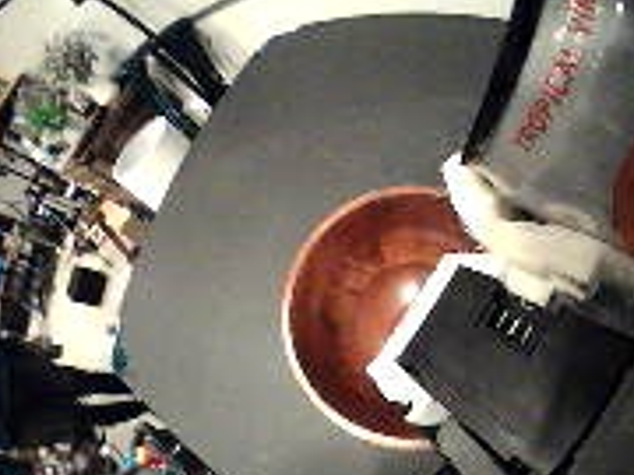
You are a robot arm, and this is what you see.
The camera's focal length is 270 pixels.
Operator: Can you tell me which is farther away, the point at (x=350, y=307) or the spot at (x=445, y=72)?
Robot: spot at (x=445, y=72)
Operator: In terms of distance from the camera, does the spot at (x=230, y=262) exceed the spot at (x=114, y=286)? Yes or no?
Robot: no
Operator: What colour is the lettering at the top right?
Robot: The lettering is red.
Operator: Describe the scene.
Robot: A shiny reddish-brown bowl sits on a dark grey table with curved edges. A black and white gripper part reaches over the bowl from the right, next to a grey, bag-like item with red lettering. A cluttered room with a green plant is blurred in the background on the left.
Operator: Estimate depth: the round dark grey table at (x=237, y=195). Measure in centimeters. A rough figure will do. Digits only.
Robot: 41
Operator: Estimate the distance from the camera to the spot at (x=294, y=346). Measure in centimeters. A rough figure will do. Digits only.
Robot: 18
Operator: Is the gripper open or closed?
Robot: It's hard to tell, because the gripper's jaws can't be seen clearly in this view.
